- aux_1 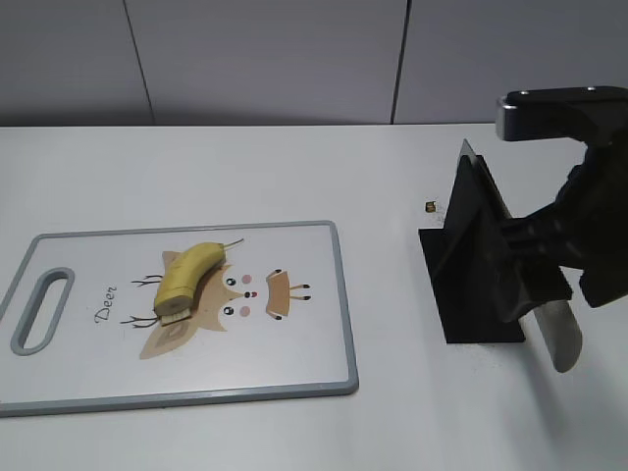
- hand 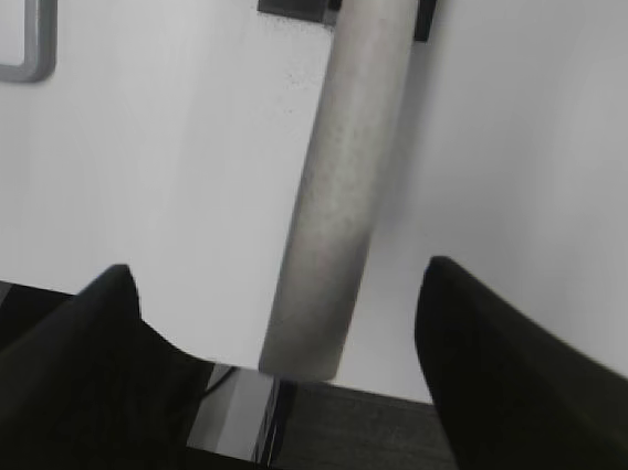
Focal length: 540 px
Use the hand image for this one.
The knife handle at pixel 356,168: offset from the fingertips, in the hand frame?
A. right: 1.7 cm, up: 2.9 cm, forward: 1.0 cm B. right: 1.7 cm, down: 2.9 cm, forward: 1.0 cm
A. right: 1.7 cm, up: 2.9 cm, forward: 1.0 cm
